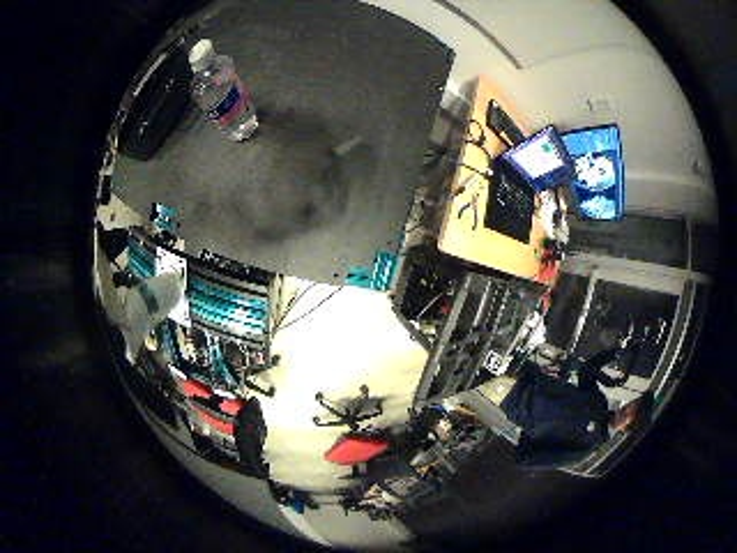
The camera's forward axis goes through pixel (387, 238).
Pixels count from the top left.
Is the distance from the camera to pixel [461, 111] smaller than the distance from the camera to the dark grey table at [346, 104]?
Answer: No
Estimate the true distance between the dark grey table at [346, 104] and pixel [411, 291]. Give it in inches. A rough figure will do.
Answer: 45 in
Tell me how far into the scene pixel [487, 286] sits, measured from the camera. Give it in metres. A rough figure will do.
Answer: 0.49 m
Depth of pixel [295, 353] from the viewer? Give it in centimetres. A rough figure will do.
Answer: 105 cm
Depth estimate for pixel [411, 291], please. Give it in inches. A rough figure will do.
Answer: 48 in
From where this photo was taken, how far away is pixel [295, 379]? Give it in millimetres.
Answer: 1038 mm
